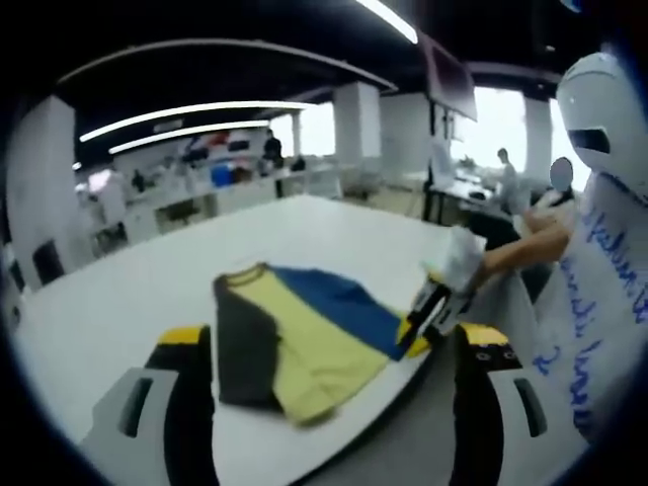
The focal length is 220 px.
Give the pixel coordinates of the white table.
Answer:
(122, 294)

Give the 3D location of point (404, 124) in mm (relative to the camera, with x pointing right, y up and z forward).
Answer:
(1807, 2846, 4625)

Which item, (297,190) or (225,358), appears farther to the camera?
(297,190)

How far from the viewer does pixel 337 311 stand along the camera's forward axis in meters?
0.421

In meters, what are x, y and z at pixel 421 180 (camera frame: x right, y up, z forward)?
(1.013, 0.648, 2.228)

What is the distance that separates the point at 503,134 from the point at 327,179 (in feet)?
12.525

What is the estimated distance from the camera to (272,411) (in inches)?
8.74

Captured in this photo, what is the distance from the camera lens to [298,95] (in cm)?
484.6

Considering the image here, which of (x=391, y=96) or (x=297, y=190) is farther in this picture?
(x=391, y=96)

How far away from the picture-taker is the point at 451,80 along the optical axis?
672mm

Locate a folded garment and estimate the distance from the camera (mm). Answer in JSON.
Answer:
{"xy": [304, 329], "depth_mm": 379}

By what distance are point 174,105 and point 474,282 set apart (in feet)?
19.271

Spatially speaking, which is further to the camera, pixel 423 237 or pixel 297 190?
pixel 297 190

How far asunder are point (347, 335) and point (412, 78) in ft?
17.363

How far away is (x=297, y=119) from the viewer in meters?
6.198

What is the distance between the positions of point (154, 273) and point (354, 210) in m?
0.944

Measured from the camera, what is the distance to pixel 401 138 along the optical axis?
481.8cm

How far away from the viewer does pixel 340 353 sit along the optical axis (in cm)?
32.5

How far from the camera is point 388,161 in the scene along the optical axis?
531.4 cm
